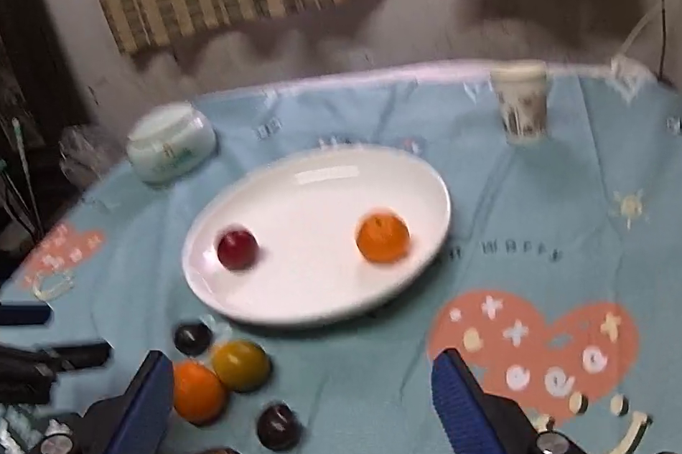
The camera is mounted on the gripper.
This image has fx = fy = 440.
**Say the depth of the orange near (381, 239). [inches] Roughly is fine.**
Its depth is about 14 inches.

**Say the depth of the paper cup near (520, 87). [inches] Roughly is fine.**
Its depth is about 16 inches.

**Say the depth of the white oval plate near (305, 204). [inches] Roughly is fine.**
Its depth is about 19 inches.

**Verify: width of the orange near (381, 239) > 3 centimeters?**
Yes

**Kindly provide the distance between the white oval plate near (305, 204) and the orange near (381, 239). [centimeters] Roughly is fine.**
Looks like 14 centimeters.

